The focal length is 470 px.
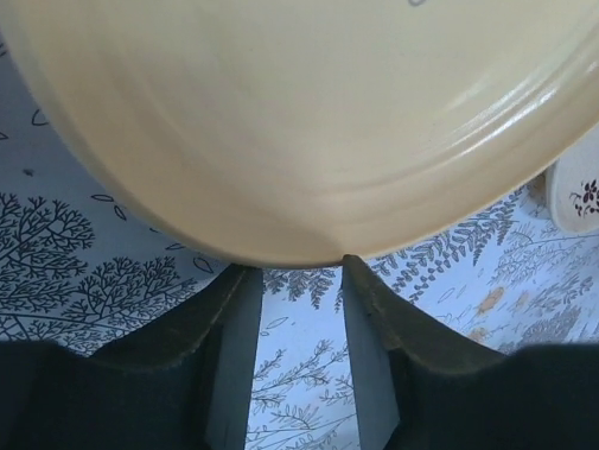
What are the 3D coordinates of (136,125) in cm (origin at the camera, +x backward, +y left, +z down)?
(-10.6, 3.7, -2.3)

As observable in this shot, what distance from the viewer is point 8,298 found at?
0.117m

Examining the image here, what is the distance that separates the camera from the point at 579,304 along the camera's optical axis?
15.67 inches

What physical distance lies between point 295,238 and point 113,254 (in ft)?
0.177

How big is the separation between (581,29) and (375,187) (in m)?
0.089

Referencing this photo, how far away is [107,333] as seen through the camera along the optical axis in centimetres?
13.9

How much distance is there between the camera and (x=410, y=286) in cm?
22.2

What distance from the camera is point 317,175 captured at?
0.145m

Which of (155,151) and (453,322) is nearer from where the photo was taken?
(155,151)

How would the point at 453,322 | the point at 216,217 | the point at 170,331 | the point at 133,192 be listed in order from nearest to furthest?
the point at 170,331 < the point at 133,192 < the point at 216,217 < the point at 453,322

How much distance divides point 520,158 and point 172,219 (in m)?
0.128

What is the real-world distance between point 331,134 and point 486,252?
0.146 m

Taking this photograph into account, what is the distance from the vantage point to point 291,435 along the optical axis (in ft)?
0.773

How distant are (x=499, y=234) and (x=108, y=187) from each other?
0.672ft

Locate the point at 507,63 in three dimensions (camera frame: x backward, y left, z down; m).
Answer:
(-0.155, -0.071, -0.055)

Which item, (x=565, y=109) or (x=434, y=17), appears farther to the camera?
(x=565, y=109)

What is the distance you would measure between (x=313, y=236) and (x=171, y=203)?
0.051m

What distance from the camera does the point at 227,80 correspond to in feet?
0.375

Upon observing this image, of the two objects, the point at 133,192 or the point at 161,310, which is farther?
the point at 161,310

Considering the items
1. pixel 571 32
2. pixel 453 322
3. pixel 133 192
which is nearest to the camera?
pixel 133 192

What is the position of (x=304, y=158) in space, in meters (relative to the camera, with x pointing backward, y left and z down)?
(-0.140, -0.001, -0.020)

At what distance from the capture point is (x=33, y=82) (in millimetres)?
86

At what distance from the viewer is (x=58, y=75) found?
3.49 inches
